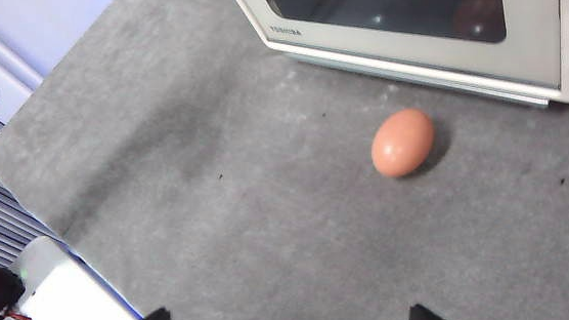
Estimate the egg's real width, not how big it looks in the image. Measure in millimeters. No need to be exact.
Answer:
58
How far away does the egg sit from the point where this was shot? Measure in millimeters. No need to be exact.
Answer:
350
